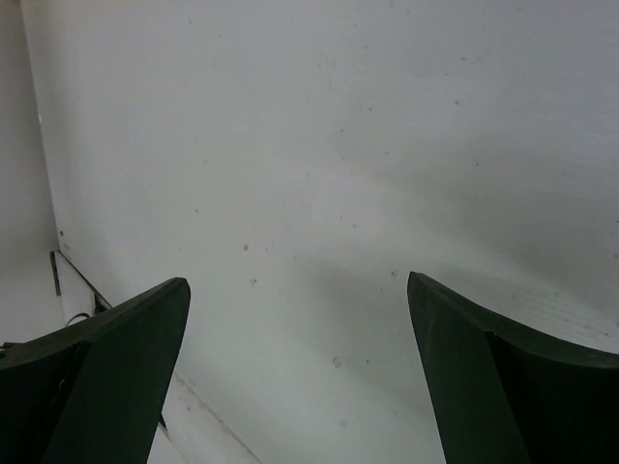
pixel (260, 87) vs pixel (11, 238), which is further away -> pixel (11, 238)
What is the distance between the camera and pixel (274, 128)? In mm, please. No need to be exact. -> 245
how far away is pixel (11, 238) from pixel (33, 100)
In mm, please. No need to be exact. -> 237
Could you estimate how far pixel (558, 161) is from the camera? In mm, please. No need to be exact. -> 144
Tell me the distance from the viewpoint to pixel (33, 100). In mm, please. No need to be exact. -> 615
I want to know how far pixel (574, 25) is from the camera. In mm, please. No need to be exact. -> 132
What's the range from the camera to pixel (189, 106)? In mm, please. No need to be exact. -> 306
